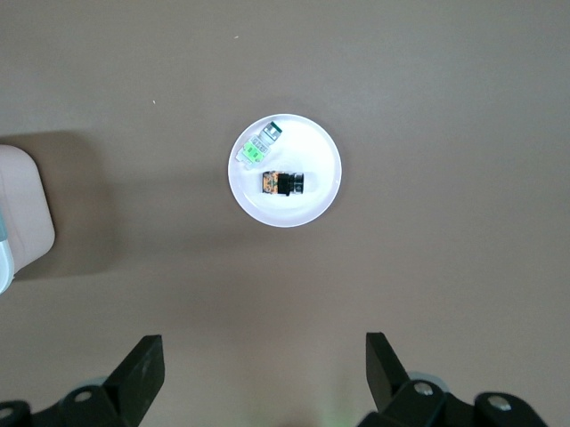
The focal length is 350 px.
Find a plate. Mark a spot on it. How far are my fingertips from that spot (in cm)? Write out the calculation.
Where the fingertips would meet: at (264, 340), depth ≈ 16.4 cm
Plate: at (305, 150), depth ≈ 56.4 cm
Forward = object depth − fingertip depth = 56.4 − 16.4 = 40.0 cm
Right of the fingertips ≈ 4.1 cm
Down from the fingertips ≈ -16.4 cm
Straight-line distance = √(forward² + right² + down²) = √(40.0² + 4.1² + (-16.4)²) = 43.4 cm
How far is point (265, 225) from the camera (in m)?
0.601
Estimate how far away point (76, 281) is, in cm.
63.7
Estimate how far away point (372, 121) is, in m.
0.554
